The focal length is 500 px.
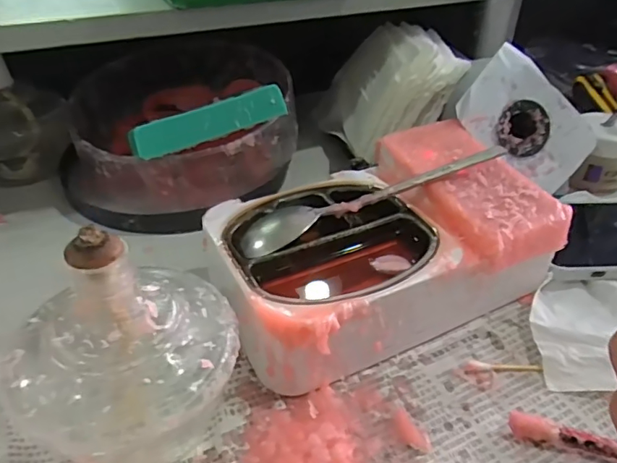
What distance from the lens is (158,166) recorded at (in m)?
0.35

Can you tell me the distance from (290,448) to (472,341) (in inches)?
4.85

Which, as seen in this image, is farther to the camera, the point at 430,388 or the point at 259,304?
the point at 430,388

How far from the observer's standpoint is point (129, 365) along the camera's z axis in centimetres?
18.9

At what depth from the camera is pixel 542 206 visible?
288mm

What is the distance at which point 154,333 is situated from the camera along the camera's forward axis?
19.5 cm

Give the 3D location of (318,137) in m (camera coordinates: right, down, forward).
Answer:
(0.010, -0.091, 0.490)

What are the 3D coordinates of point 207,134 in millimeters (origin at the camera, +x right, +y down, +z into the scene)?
(-70, -66, 346)

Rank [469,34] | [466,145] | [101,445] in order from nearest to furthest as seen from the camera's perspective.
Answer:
[101,445] → [466,145] → [469,34]

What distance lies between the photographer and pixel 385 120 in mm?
410

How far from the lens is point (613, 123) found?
0.40 m

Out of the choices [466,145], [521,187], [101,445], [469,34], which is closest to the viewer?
[101,445]

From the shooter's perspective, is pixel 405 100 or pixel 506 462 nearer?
pixel 506 462

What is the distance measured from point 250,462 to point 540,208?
20.5 cm

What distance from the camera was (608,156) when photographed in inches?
15.93

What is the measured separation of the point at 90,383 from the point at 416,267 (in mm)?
157

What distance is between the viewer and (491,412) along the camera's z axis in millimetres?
250

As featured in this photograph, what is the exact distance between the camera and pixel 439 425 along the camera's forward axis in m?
0.24

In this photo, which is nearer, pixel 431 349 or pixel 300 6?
pixel 431 349

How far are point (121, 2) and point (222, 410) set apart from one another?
0.28m

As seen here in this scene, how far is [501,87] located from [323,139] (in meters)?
0.18

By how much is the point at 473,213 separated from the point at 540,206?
43 millimetres

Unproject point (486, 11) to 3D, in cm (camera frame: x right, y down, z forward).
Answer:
(18.7, -23.1, 52.9)
